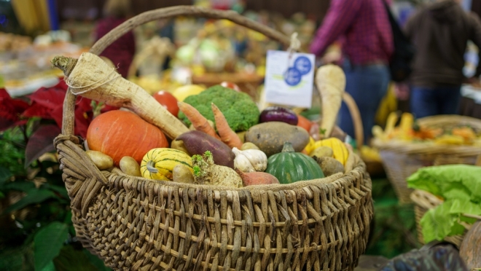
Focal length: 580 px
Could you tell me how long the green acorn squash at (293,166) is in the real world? 0.094m
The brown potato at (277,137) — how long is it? 0.113m
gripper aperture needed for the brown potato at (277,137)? 0.057m
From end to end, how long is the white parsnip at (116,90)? 0.253m
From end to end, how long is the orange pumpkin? 0.138m
